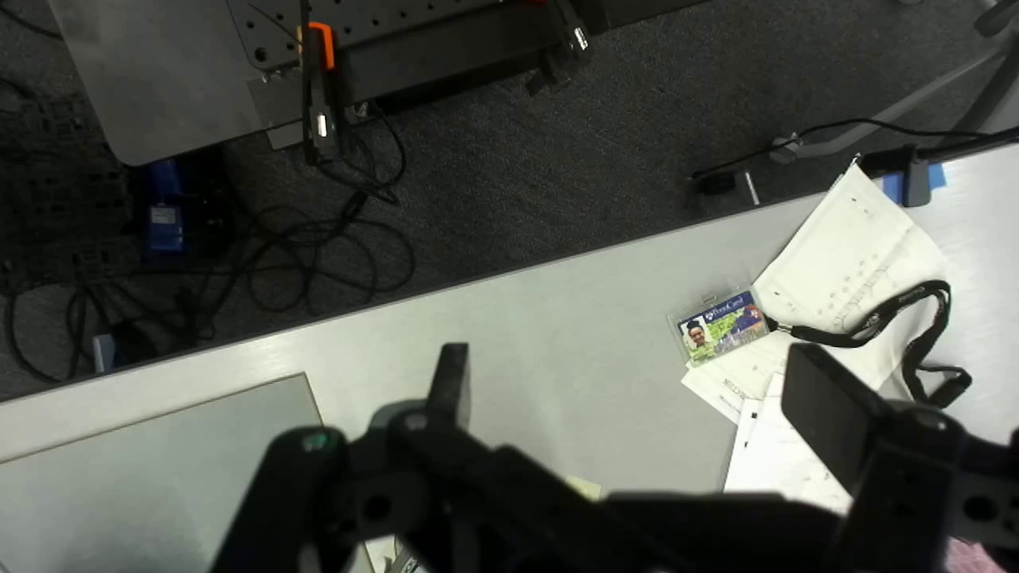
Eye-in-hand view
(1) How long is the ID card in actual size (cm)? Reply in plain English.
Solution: close to 8.8 centimeters
